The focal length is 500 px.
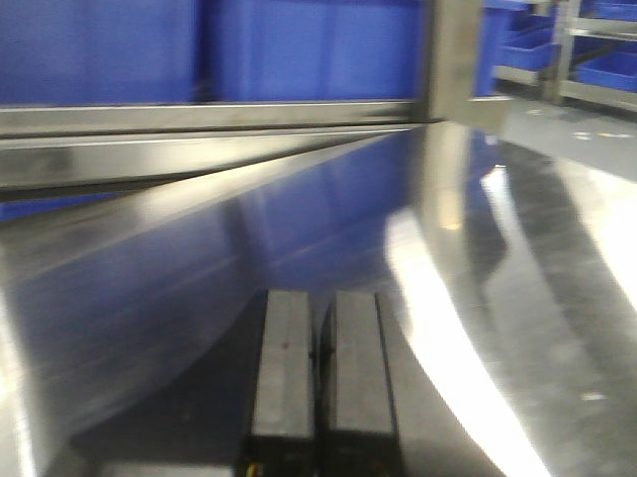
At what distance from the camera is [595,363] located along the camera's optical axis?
28.8 cm

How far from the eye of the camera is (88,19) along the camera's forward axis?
528 millimetres

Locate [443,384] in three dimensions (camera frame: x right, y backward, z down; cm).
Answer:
(6.9, -28.3, 8.1)

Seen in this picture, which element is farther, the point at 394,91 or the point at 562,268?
the point at 394,91

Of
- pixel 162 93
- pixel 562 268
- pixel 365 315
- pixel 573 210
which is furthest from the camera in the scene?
pixel 162 93

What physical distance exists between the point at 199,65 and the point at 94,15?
13.1 centimetres

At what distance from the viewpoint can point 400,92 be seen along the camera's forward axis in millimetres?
730

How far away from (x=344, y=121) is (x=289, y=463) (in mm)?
619

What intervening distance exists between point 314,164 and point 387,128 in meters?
0.14

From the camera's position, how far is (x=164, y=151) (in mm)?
507

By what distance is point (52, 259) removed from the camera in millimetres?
395

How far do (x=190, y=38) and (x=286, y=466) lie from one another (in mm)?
602

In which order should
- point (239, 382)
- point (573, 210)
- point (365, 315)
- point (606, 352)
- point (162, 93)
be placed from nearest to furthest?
1. point (239, 382)
2. point (365, 315)
3. point (606, 352)
4. point (573, 210)
5. point (162, 93)

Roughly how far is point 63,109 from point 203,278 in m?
0.25

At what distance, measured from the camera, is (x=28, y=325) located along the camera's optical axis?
1.031 ft

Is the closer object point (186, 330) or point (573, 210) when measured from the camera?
point (186, 330)

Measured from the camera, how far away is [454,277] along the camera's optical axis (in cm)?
34.6

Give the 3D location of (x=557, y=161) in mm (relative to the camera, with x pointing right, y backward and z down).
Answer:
(274, -579, -89)

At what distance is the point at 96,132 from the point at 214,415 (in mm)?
488

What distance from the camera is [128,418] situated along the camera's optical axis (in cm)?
6.6

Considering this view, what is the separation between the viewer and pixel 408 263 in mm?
352

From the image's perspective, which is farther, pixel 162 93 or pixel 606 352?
pixel 162 93

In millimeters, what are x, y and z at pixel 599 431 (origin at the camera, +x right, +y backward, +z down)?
(135, -250, 93)
